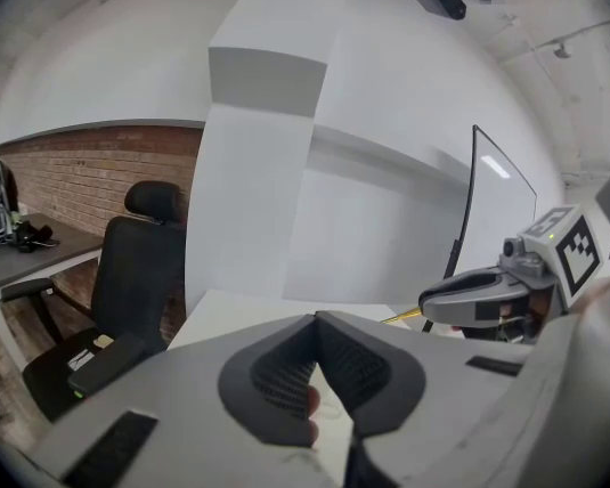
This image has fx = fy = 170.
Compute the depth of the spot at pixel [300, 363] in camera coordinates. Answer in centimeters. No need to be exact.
~9 cm
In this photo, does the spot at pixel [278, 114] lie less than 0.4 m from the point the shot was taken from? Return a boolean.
false
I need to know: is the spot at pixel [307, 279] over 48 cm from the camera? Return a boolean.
true
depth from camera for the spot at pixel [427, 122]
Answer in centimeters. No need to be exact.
~61 cm
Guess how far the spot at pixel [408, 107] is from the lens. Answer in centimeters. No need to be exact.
~58 cm
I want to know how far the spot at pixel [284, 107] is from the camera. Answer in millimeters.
~472 mm
